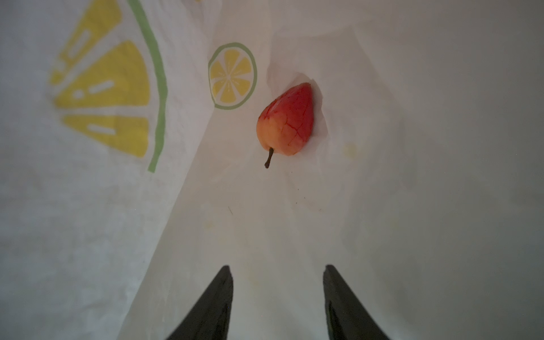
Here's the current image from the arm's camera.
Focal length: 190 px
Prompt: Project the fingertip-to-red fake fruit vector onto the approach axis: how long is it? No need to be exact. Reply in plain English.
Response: It's 104 mm.

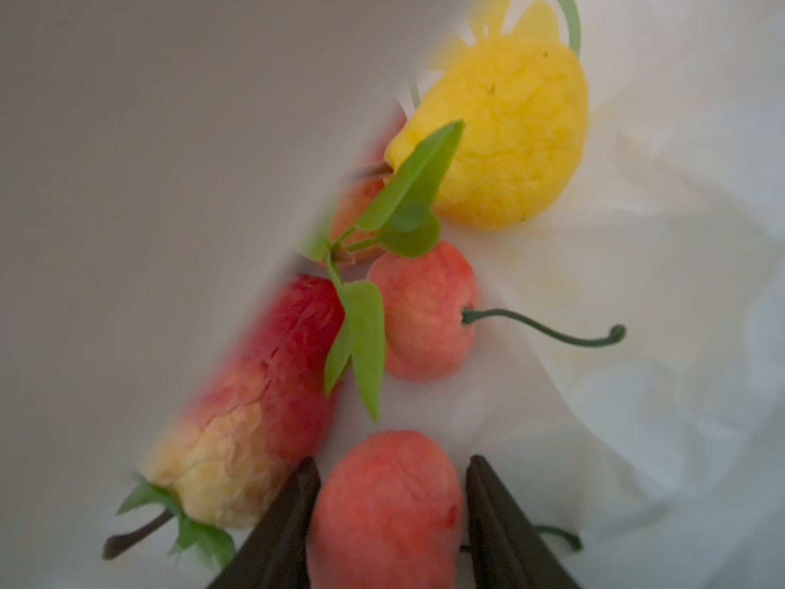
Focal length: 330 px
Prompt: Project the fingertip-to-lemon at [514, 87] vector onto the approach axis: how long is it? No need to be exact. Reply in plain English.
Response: It's 48 mm.

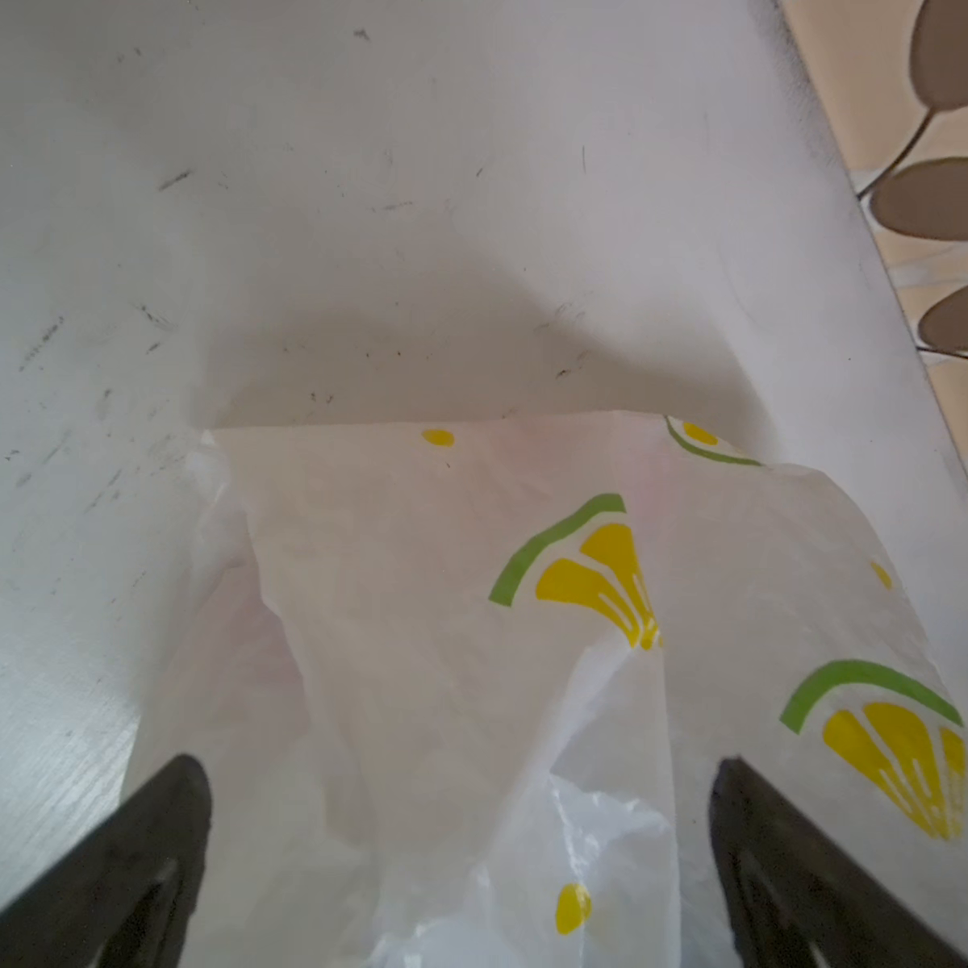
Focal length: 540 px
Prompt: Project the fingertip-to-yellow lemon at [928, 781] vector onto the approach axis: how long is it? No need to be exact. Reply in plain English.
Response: It's 45 mm.

